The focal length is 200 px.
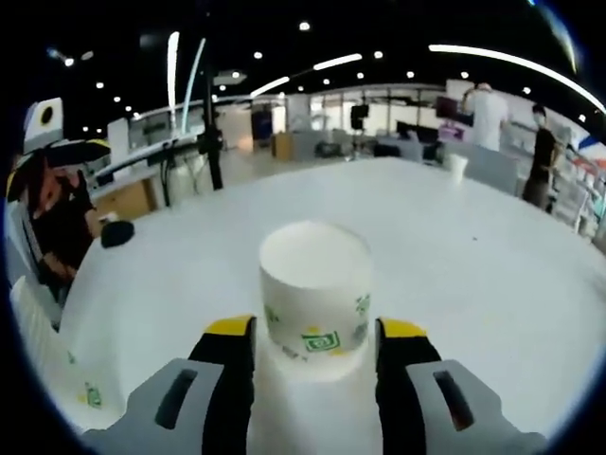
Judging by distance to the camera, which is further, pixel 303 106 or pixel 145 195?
pixel 303 106

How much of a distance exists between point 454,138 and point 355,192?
106.49 inches

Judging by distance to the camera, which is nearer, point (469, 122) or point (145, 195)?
point (145, 195)

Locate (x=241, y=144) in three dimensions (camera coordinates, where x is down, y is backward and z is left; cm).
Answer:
(-241.7, -503.8, 199.5)

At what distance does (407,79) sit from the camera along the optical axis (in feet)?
11.906

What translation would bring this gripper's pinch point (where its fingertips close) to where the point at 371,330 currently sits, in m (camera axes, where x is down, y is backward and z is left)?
(0.019, -0.005, -0.033)

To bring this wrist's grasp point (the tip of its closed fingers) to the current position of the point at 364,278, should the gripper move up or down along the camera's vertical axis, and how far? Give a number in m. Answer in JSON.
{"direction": "up", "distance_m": 0.035}

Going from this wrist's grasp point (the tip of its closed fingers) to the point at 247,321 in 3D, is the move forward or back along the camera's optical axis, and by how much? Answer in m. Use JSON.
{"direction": "back", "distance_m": 0.035}

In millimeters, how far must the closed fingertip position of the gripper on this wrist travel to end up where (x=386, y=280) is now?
83

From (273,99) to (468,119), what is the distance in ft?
15.739

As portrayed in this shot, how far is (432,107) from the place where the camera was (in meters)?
3.660

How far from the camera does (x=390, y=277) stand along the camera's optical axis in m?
0.187

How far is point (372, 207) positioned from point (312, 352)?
29.5cm

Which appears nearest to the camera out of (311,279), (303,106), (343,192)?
(311,279)

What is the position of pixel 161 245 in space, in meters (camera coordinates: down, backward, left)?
(0.022, -0.243, 0.231)

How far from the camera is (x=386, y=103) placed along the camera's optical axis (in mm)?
4214

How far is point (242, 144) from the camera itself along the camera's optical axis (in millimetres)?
5047

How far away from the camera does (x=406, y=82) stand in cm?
369.6

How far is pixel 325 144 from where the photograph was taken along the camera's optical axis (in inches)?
183.69

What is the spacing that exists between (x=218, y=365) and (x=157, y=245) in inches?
10.88

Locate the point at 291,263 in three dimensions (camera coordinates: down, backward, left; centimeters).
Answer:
(1.3, -8.1, 0.9)

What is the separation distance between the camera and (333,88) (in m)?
4.488

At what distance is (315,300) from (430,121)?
551.5cm

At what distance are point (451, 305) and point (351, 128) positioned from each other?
15.245 feet

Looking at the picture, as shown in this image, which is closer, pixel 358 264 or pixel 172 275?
pixel 358 264

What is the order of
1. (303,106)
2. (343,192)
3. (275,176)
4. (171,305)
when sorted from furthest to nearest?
(303,106), (275,176), (343,192), (171,305)

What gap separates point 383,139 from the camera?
12.886 ft
